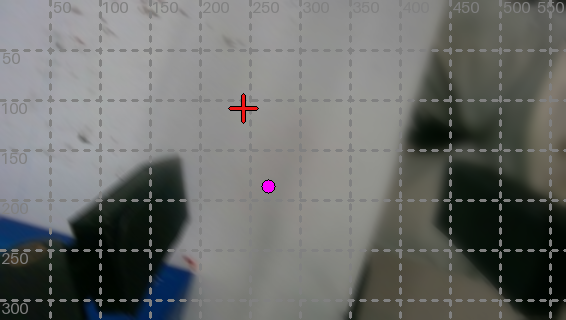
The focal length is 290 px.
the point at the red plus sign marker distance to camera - 24 cm.
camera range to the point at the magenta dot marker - 24 cm.
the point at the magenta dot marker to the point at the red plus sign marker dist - 7 cm.
